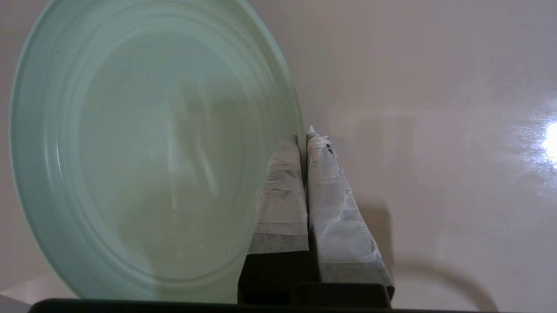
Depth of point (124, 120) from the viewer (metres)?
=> About 0.179 metres.
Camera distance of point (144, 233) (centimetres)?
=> About 18.5 centimetres.
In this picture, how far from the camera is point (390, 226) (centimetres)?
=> About 12.6 centimetres.
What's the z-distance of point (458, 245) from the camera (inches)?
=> About 4.6 inches.
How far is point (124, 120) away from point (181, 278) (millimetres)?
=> About 109 millimetres.
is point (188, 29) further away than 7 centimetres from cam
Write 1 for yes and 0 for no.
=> 1
